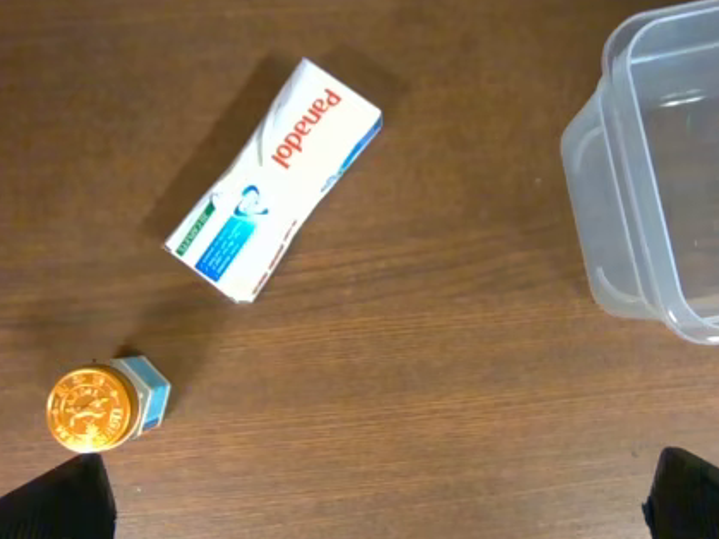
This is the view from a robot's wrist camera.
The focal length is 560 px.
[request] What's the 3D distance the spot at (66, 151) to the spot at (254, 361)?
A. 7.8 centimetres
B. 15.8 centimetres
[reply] B.
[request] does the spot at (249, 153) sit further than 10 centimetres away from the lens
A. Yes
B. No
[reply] A.
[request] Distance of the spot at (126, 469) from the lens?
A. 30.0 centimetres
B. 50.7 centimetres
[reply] A.
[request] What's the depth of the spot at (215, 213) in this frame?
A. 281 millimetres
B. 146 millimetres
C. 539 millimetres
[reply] A.
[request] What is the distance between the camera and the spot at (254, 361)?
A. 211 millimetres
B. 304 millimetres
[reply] B.
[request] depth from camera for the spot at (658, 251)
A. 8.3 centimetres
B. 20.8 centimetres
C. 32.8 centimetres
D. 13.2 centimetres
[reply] B.
